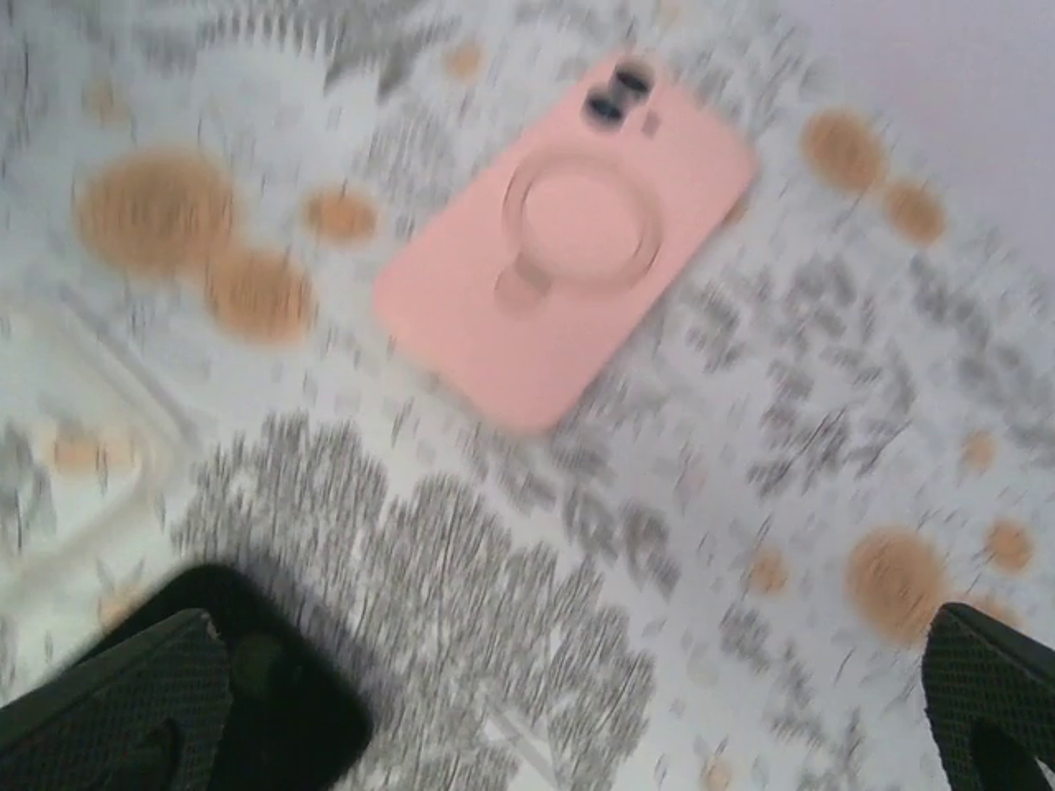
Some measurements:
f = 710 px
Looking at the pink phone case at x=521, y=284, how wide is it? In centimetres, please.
7.4 cm
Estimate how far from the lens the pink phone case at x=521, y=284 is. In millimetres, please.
235 mm
